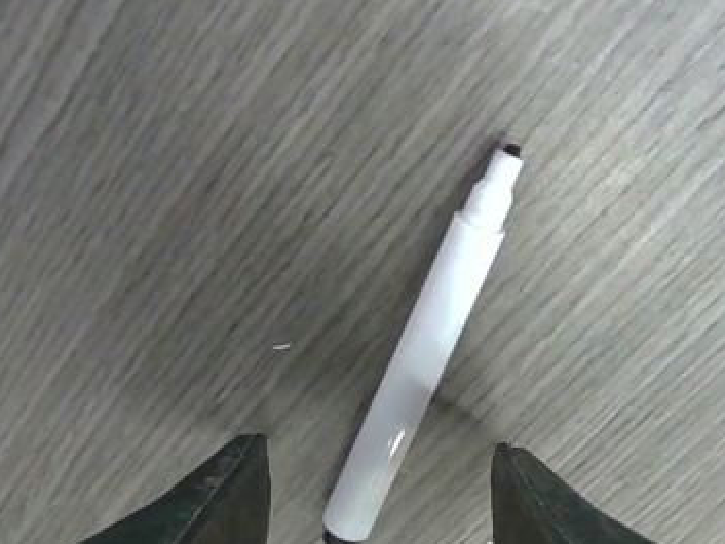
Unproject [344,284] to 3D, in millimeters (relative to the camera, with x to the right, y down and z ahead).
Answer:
(-3, 2, 143)

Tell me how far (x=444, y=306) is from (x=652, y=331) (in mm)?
40

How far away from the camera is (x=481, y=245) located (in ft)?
0.445

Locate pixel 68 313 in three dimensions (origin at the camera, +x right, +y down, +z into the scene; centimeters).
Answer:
(-5.2, 0.7, 14.5)

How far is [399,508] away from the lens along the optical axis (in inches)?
6.32

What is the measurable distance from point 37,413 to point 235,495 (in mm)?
59

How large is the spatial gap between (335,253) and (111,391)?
0.050 metres

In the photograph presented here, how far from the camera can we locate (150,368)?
0.489 feet

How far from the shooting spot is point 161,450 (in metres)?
0.155

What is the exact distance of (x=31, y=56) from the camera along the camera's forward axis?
129 millimetres

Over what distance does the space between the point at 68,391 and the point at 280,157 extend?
60mm

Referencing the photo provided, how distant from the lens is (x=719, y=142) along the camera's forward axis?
0.438 ft

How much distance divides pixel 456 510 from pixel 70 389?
79 millimetres

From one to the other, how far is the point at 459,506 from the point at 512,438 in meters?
0.019

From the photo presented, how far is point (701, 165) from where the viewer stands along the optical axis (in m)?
0.135

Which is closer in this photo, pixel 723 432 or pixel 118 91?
pixel 118 91

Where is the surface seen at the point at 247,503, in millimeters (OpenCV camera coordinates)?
(-18, 36, 121)

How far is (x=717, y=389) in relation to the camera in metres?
0.150

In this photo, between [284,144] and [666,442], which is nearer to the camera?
[284,144]

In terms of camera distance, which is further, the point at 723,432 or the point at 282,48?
the point at 723,432

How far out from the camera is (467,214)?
13.5 centimetres
